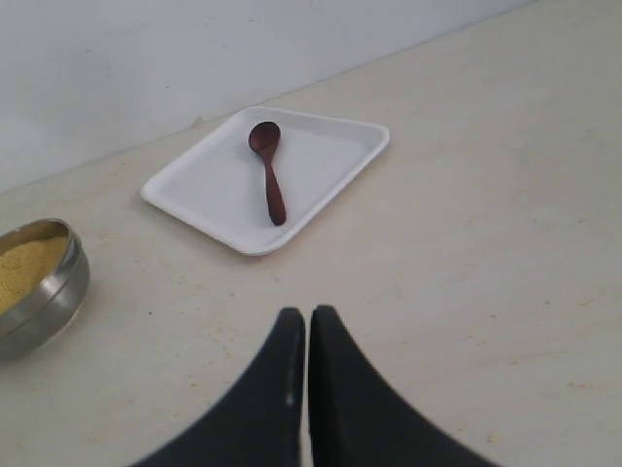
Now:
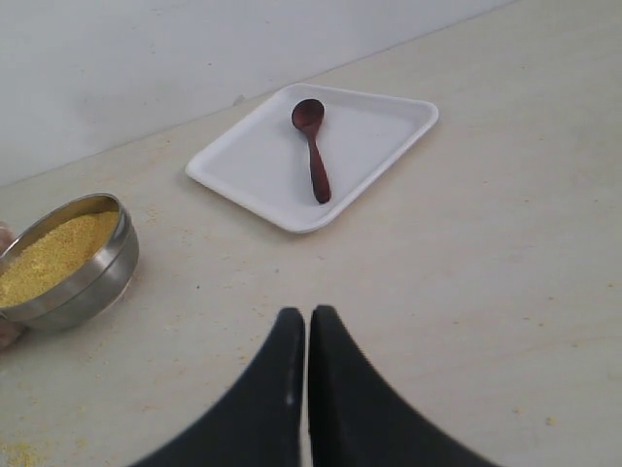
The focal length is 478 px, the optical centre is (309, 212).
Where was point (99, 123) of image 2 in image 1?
[51, 145]
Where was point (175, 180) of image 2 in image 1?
[129, 203]
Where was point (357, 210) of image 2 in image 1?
[311, 232]
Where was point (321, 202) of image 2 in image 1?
[276, 224]
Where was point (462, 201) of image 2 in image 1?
[411, 222]
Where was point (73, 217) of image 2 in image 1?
[21, 243]
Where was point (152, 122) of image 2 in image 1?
[107, 144]
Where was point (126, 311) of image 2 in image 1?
[75, 340]
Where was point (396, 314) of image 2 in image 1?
hidden
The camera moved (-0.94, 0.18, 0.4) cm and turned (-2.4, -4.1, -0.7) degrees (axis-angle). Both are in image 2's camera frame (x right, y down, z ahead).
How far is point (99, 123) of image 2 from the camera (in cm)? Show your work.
Match in image 1: (51, 145)
Lens distortion: small
Without the rotation = (51, 145) rotated by (2.4, 4.1, 0.7) degrees = (93, 124)
Disparity in x = 93 − 99 = -6 px, too small to triangulate
Depth by eye ≈ 71.9 cm
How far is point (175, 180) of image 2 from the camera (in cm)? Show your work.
Match in image 1: (129, 203)
Lens distortion: small
Without the rotation = (129, 203) rotated by (2.4, 4.1, 0.7) degrees = (167, 181)
Disparity in x = 167 − 175 = -8 px, too small to triangulate
Depth by eye ≈ 59.4 cm
